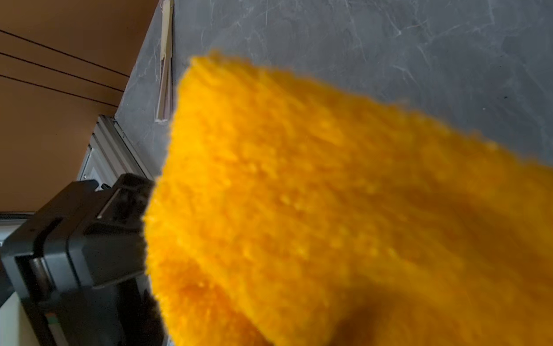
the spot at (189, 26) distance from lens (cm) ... 49.1
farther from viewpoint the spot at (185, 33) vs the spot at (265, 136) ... spot at (185, 33)
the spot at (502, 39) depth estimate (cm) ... 26.3
